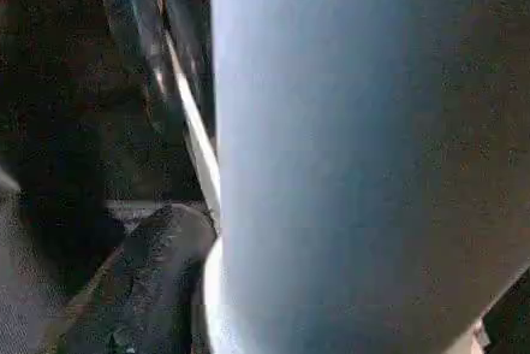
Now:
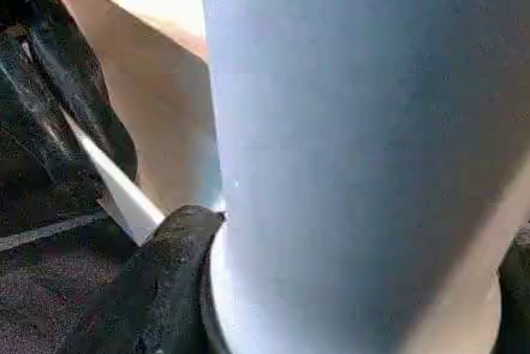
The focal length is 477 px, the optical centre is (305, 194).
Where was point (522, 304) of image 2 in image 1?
on the gripper
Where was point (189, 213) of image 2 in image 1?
on the gripper
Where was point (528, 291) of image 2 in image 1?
on the gripper
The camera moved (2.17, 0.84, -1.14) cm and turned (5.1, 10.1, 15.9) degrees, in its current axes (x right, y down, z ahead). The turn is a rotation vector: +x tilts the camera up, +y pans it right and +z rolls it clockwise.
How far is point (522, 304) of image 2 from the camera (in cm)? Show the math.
Match in image 1: it moves with the camera, so can't triangulate
Estimated depth ≈ 7.6 cm
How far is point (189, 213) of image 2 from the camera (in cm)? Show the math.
Match in image 1: it moves with the camera, so can't triangulate
Estimated depth ≈ 9.2 cm
